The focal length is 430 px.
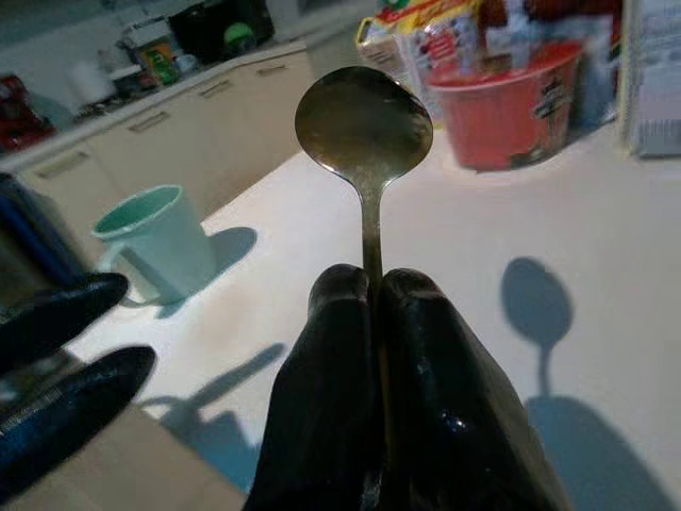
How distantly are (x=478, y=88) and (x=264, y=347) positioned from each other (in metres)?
0.246

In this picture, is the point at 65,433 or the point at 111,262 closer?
the point at 65,433

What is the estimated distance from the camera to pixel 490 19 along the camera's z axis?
405mm

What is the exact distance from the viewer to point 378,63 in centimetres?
48.4

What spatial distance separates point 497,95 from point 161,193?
295 millimetres

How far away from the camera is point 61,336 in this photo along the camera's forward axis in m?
0.190

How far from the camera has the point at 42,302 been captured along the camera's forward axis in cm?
18.1

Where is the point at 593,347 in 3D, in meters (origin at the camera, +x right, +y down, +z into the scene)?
(0.121, 0.047, 0.206)

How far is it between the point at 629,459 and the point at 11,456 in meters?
0.214

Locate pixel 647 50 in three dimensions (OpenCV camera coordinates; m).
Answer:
(0.194, -0.127, 0.272)

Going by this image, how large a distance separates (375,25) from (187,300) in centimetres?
37.7

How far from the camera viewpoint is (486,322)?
0.787ft

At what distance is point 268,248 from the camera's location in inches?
15.56

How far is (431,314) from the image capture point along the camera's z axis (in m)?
0.074

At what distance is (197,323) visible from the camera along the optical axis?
32.9 cm

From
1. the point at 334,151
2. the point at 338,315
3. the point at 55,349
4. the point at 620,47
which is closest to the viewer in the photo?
the point at 338,315

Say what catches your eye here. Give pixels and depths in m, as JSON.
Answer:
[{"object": "spoon", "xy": [364, 129], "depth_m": 0.127}]

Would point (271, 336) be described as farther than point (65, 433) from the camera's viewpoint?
Yes
